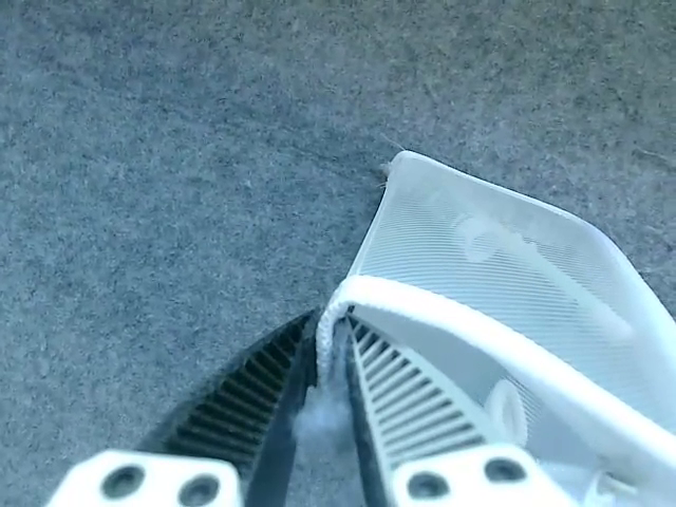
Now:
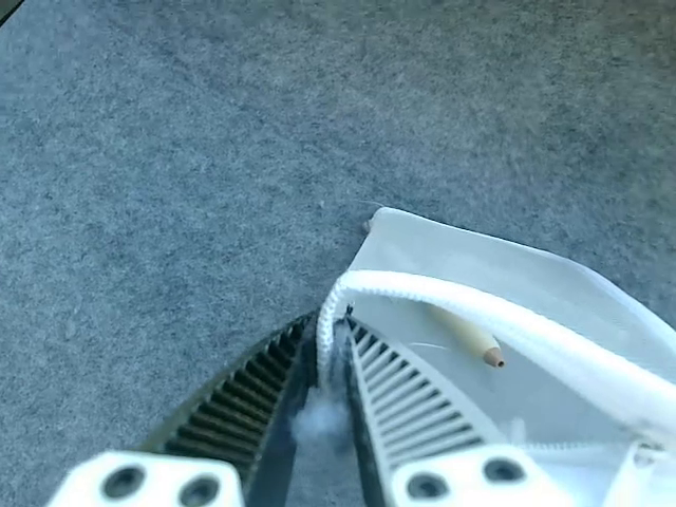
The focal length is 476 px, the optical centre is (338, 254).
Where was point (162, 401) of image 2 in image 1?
[149, 411]
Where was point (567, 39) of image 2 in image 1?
out of view
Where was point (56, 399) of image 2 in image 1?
[52, 432]
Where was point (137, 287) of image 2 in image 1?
[94, 311]
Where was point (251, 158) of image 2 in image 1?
[167, 152]
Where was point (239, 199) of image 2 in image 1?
[166, 197]
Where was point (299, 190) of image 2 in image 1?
[223, 173]
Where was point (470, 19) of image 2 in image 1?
out of view
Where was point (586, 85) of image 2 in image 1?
out of view
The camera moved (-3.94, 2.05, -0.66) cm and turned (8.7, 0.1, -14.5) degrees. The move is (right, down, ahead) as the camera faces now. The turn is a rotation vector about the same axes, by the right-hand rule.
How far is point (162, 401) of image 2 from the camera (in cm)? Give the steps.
In image 1: (149, 411)
Lens distortion: small
With the camera's turn undone = (149, 411) rotated by (-8.7, -0.1, 14.5) degrees = (93, 438)
Parallax in x = 93 − 162 = -69 px
Pixels from centre = 93 − 338 = -245 px
Depth = (focal length × move right − pixels from centre × move ahead) ÷ parallax = (476 × (-3.94) − (-245) × (-0.66)) ÷ (-69) = (-1875.44 − 161.7) ÷ (-69) = -2037.14 ÷ (-69) = 29.5 cm
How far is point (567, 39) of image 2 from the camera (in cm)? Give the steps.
In image 1: out of view, so can't triangulate
Depth ≈ 33.4 cm
